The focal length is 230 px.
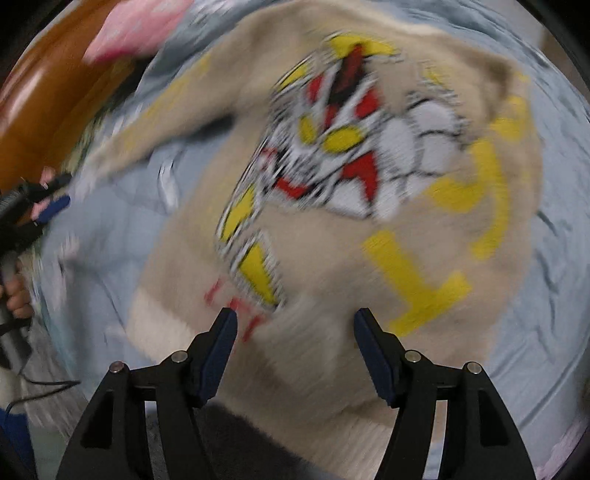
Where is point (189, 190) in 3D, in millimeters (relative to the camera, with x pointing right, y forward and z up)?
(-122, 238, 72)

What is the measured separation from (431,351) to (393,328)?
0.036 meters

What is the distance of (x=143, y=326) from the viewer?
0.562ft

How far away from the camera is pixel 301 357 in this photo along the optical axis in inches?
5.64

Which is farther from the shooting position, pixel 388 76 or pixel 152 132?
pixel 152 132

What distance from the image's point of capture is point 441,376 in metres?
0.060

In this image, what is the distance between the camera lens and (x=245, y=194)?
18.5 centimetres

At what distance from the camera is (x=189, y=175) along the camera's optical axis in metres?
0.244

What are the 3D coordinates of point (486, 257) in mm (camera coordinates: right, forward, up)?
(136, 115, -4)

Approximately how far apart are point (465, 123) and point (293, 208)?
158 mm

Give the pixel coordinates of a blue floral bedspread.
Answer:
(545, 295)

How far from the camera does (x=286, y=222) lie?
0.167 m

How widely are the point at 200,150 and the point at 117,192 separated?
0.172 metres

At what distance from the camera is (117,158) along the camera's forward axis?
29.4 centimetres

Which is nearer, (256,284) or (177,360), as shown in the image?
(177,360)

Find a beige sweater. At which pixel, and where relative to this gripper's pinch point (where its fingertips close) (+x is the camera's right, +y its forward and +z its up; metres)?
(332, 258), offset (0.025, 0.024, 0.032)

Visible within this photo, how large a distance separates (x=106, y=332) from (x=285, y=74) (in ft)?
1.228

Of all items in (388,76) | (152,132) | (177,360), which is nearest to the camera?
(177,360)

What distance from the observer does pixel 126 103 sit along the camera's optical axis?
1.180ft

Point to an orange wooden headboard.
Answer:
(48, 92)
